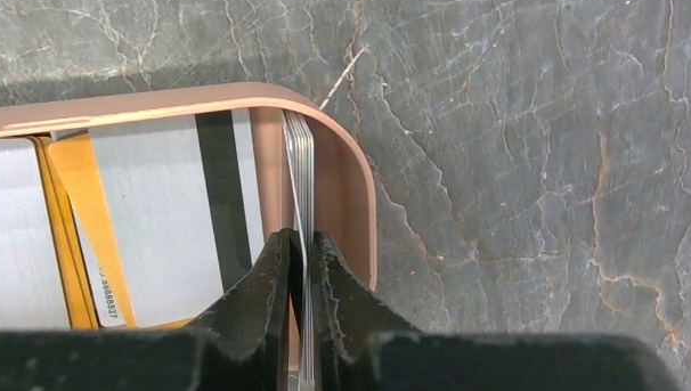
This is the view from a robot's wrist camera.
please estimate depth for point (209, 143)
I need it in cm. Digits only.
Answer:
17.3
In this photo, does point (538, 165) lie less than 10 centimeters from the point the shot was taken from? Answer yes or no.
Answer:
no
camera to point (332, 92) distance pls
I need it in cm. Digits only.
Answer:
19.2
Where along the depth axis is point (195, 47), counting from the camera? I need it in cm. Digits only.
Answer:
17.3
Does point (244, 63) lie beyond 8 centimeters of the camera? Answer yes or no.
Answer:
yes
